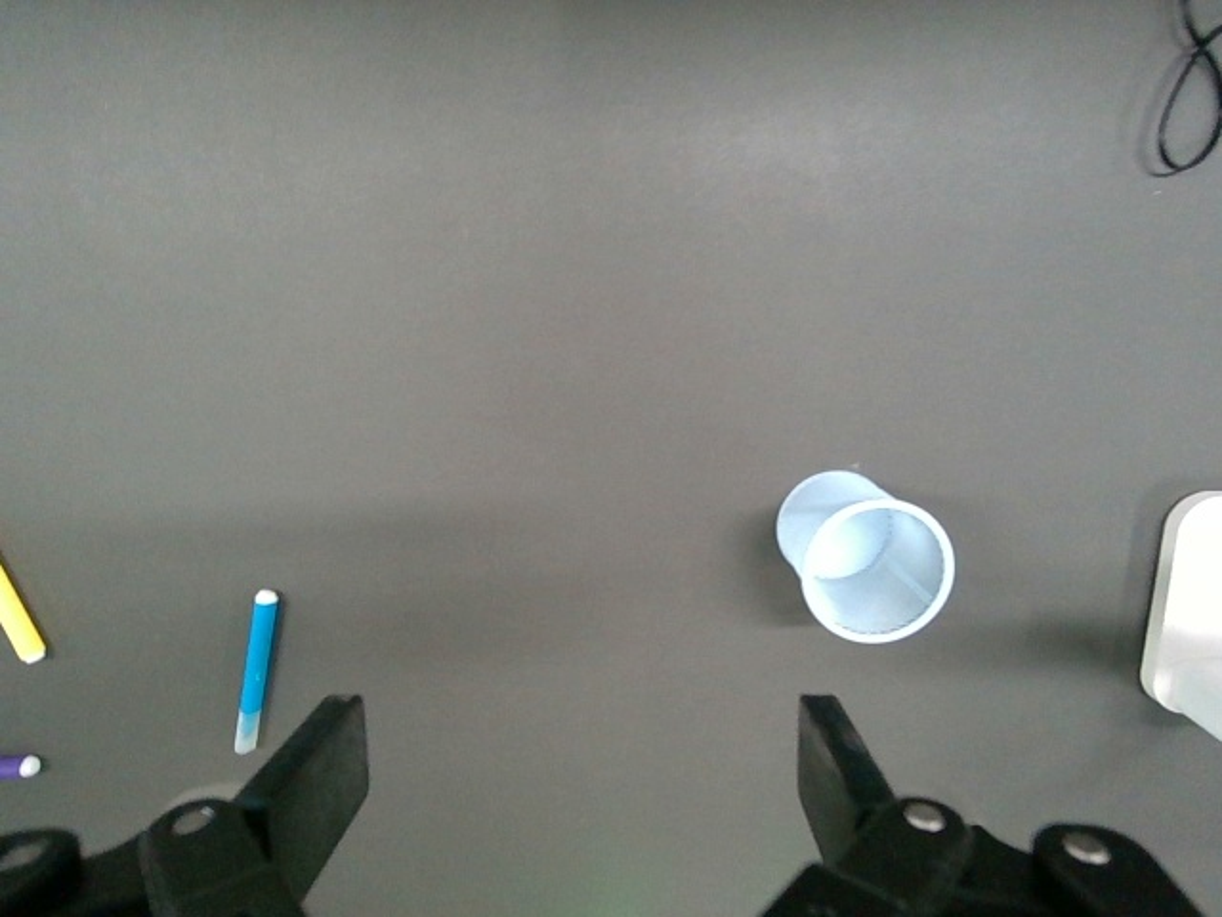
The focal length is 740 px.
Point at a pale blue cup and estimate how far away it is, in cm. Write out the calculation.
Location: (871, 554)
Edge pixels: (780, 515), (941, 606)
Size in pixels = √((941 − 780)² + (606 − 515)²) = 185 px
Actual size ≈ 12.0 cm
Depth = focal length × actual size ÷ size in pixels = 740 × 12.0 ÷ 185 = 48.0 cm
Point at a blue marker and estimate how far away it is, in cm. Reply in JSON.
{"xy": [264, 602], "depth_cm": 53.5}
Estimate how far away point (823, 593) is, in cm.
49.6
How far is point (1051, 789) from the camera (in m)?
0.58
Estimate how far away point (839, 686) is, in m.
0.56
